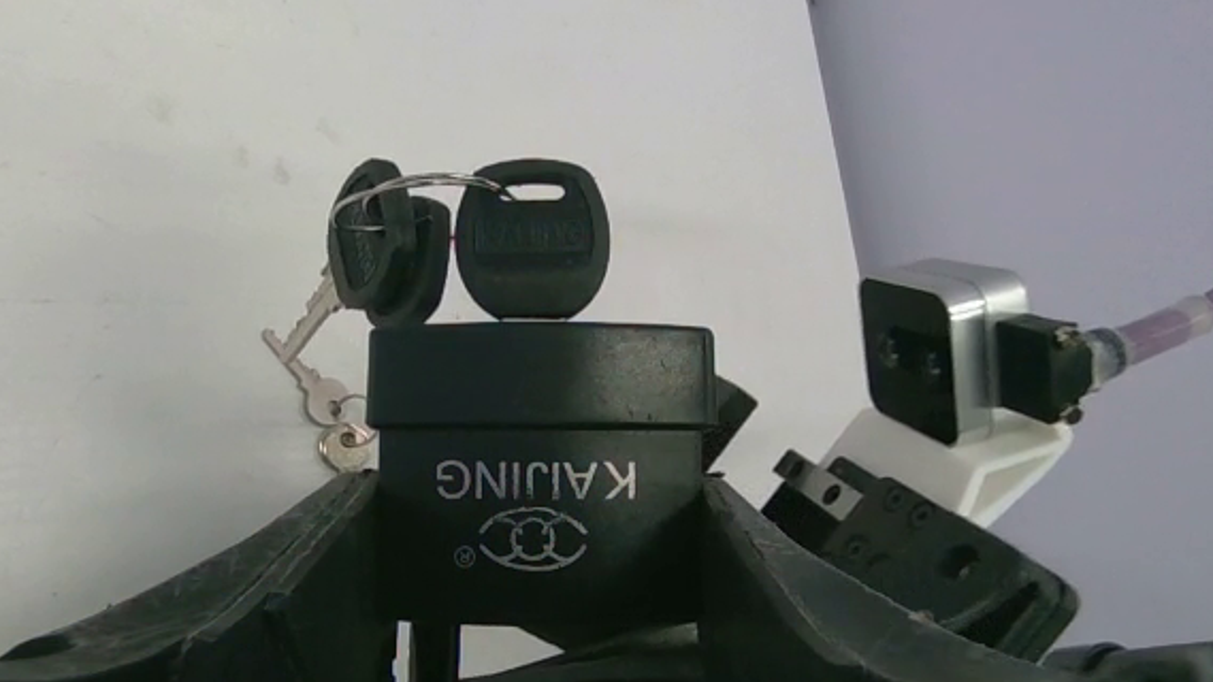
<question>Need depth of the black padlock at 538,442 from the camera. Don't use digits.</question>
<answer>thirteen centimetres</answer>
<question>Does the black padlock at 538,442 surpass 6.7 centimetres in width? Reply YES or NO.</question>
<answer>NO</answer>
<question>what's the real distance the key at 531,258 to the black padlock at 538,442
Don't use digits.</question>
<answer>three centimetres</answer>
